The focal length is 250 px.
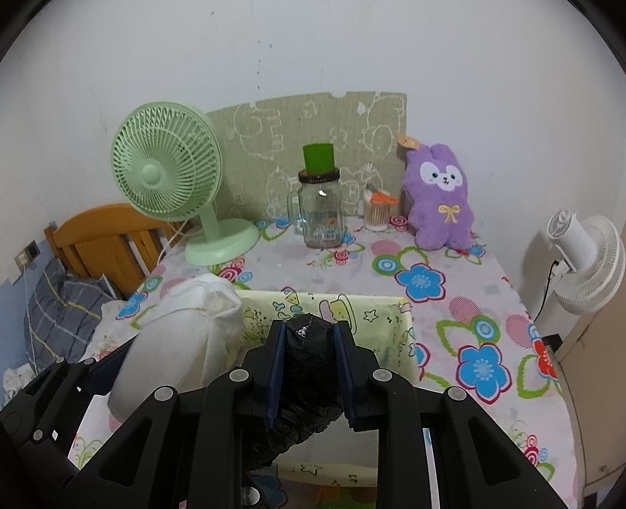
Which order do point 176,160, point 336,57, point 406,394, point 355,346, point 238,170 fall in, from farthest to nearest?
point 238,170 > point 336,57 > point 176,160 > point 355,346 > point 406,394

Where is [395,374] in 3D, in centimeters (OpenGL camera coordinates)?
(2.9, -4.1, -7.6)

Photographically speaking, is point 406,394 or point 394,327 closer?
point 406,394

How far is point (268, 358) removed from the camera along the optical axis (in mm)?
88

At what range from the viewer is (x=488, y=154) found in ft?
1.441

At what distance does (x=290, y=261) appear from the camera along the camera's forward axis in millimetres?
443

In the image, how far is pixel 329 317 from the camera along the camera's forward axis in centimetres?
22.6

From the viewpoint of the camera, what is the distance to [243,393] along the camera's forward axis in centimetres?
7.0

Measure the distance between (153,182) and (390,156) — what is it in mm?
459

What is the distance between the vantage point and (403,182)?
456 mm

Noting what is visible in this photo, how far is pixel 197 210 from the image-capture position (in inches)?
15.40

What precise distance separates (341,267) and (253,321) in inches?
8.03

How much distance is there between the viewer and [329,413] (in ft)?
0.349

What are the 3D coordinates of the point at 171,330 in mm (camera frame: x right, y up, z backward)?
(-68, -36, -102)

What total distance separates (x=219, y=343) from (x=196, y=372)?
0.019 metres

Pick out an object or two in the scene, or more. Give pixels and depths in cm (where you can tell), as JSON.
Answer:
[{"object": "floral tablecloth", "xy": [451, 312], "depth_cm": 30.1}, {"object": "crumpled black bag", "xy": [308, 344], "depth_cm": 11.0}, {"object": "yellow fabric bin", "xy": [375, 324], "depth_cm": 22.2}, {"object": "white wall", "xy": [311, 43]}]

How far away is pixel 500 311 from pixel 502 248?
1.321 ft

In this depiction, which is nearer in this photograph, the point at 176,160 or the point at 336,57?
the point at 176,160
